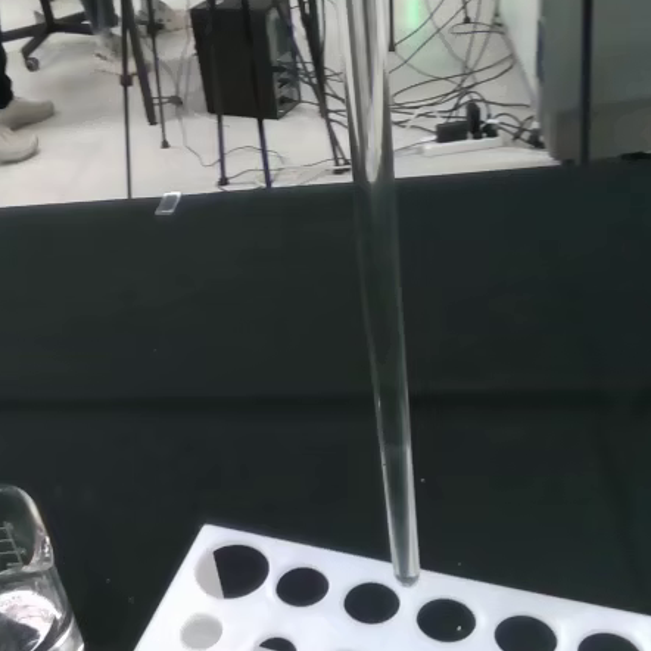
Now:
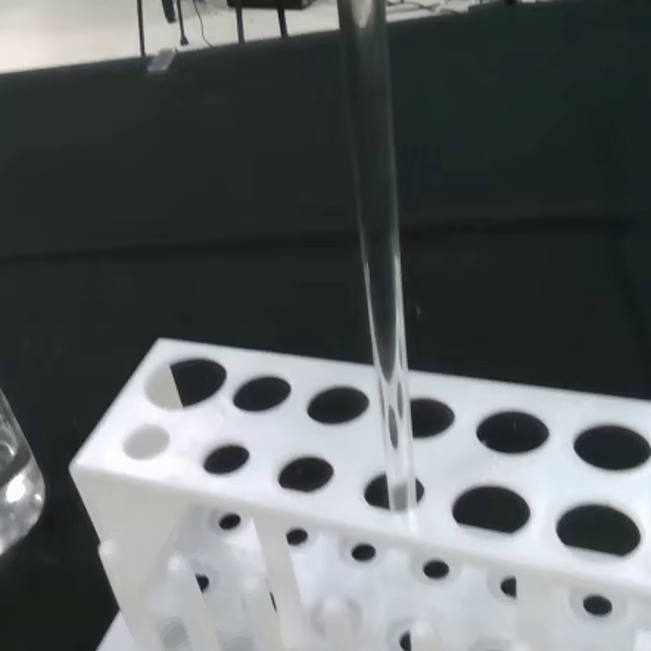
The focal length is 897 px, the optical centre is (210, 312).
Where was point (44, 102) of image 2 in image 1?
[59, 240]
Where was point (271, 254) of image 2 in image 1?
[283, 412]
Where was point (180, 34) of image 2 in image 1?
[161, 137]
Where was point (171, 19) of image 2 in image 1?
[152, 122]
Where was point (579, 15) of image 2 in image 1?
[553, 187]
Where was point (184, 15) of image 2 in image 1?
[166, 118]
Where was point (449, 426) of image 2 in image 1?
[472, 630]
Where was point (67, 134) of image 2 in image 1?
[82, 276]
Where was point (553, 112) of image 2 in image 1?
[533, 285]
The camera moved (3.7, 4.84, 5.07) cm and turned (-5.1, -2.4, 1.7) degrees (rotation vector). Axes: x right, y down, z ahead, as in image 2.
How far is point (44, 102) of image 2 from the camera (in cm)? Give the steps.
Same point in image 1: (59, 240)
Lens distortion: small
Corrected for the turn = (59, 240) rotated by (5.1, 2.4, -1.7) degrees = (93, 164)
Shift in y = 164 - 102 = 62 px
Pixels from centre = 164 - 312 = -148 px
Depth = (focal length · move down - pixels from centre · move ahead) / shift = (897 · 4.84 - (-148) · 5.07) / 62 = (4341.48 - (-750.36)) / 62 = 5091.84 / 62 = 82.1 cm
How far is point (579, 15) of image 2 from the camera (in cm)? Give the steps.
Same point in image 1: (553, 187)
Lens distortion: small
Corrected for the turn = (553, 187) rotated by (5.1, 2.4, -1.7) degrees = (598, 90)
Shift in y = 90 - 15 = 75 px
Pixels from centre = 90 - 312 = -222 px
Depth = (focal length · move down - pixels from centre · move ahead) / shift = (897 · 4.84 - (-222) · 5.07) / 75 = (4341.48 - (-1125.54)) / 75 = 5467.02 / 75 = 72.9 cm
